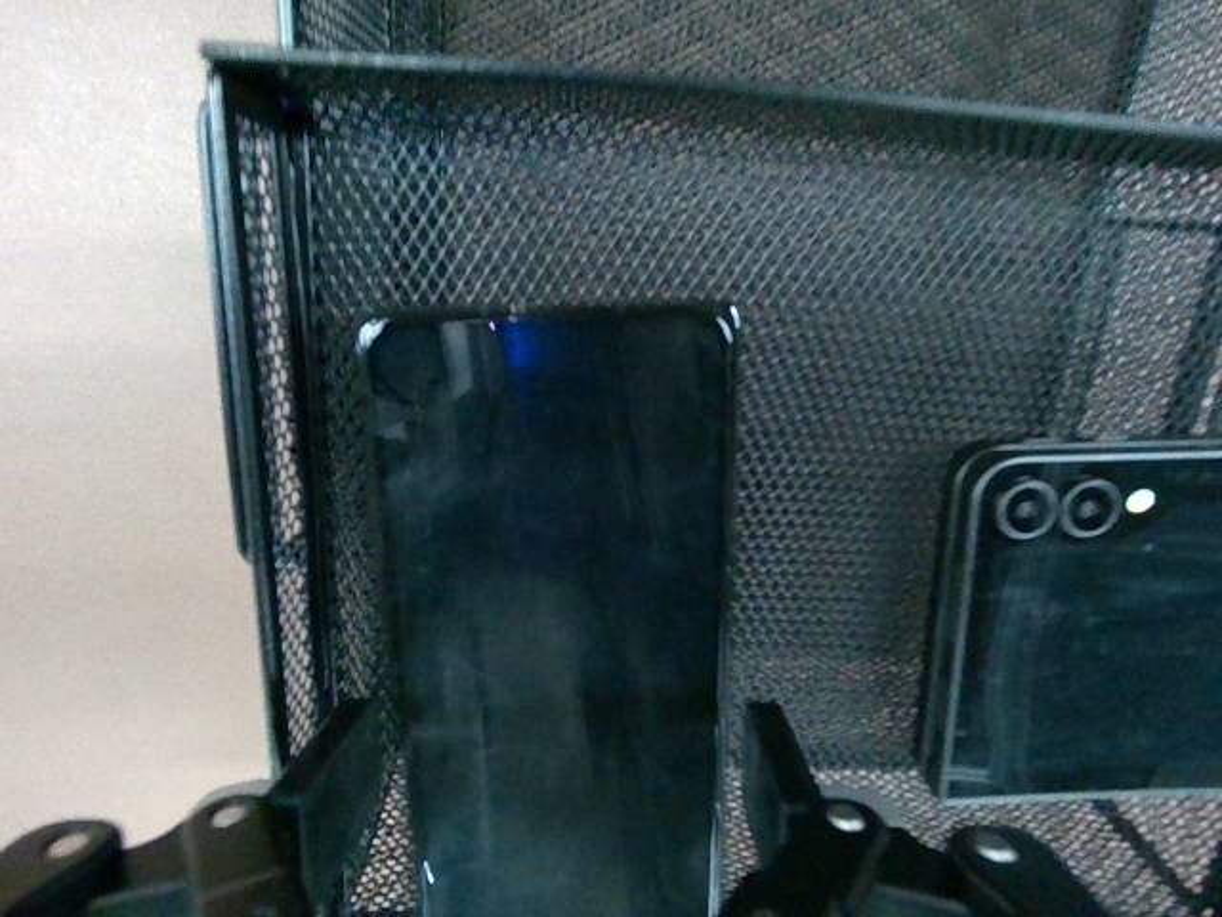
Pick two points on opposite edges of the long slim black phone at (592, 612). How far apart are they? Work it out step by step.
Physical size ≈ 6.4 cm
Endpoints: (384, 612), (720, 612)
Size in pixels = 720 − 384 = 336 px
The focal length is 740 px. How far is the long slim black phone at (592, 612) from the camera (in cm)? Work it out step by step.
Depth = focal length × physical size / size in pixels = 740 × 6.4 / 336 = 14.1 cm
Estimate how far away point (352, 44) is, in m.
0.153
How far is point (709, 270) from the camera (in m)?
0.220
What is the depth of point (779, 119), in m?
0.124
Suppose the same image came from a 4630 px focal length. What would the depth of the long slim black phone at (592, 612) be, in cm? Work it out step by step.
Depth = focal length × physical size / size in pixels = 4630 × 6.4 / 336 = 88.2 cm
